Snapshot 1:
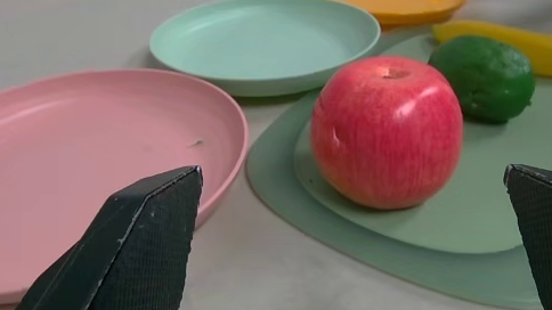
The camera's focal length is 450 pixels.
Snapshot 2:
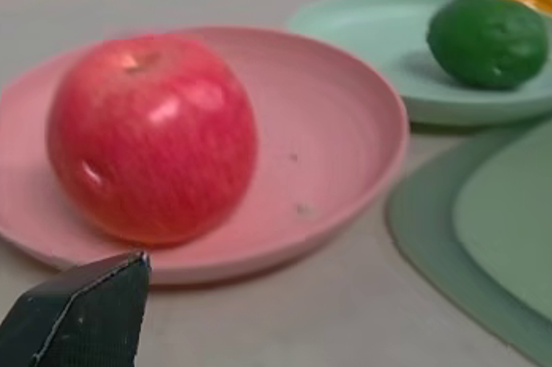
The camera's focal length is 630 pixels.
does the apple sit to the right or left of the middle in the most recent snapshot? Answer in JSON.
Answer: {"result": "left"}
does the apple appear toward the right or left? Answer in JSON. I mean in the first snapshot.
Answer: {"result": "right"}
